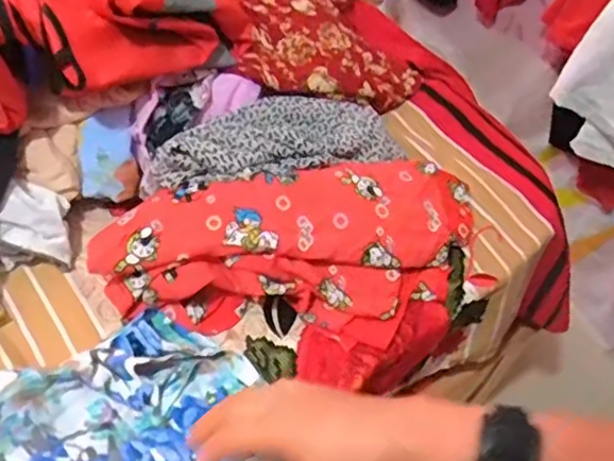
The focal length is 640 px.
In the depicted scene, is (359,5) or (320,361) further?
(359,5)

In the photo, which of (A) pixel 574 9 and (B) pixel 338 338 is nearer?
(B) pixel 338 338

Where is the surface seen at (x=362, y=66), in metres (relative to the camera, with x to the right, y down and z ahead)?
(0.060, -0.175, 0.682)

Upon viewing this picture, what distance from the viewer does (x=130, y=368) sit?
0.499 meters

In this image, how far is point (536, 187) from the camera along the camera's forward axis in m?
0.677

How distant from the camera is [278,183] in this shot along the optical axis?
0.569 metres

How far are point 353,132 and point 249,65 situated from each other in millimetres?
120

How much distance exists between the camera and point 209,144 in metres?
0.561

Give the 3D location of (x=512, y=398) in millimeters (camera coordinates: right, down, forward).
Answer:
(367, 300, 1140)

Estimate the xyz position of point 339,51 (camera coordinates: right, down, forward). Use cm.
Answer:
(3.4, -18.7, 66.8)

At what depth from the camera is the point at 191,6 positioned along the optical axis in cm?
55.9

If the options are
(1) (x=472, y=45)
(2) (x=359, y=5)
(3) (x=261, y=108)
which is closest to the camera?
(3) (x=261, y=108)

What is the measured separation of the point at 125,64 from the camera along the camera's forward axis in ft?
1.891

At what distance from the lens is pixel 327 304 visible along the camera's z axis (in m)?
0.560

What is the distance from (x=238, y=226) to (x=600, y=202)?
27.66 inches

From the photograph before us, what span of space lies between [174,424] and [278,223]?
18.2cm

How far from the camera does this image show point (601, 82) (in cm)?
79.7

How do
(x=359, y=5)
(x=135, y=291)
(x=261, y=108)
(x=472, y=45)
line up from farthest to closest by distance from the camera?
(x=472, y=45)
(x=359, y=5)
(x=261, y=108)
(x=135, y=291)

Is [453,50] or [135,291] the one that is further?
[453,50]

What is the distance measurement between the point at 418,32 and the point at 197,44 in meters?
0.706

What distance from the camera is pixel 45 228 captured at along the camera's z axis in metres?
0.576

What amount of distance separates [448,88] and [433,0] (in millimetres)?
443

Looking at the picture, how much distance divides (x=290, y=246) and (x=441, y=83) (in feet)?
1.067
